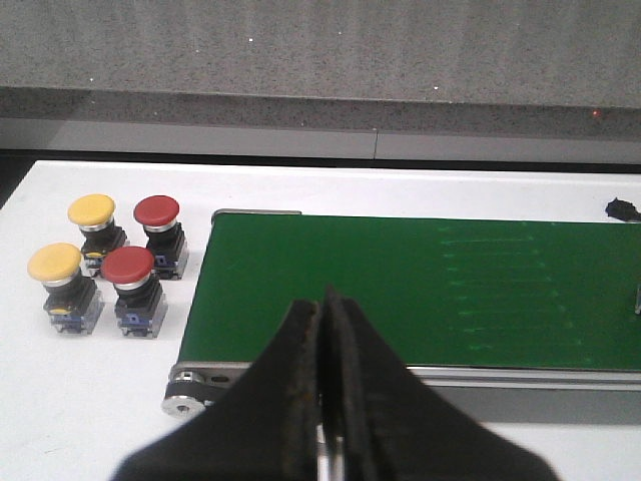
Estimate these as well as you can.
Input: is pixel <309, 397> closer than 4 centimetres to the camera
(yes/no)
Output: No.
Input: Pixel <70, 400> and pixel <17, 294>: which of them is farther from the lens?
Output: pixel <17, 294>
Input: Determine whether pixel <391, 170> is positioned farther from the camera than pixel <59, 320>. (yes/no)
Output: Yes.
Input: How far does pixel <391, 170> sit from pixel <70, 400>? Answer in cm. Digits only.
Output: 41.1
